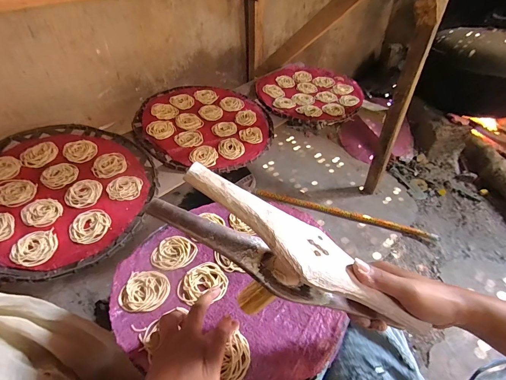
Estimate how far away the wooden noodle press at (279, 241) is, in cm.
31.6
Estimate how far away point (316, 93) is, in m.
1.02
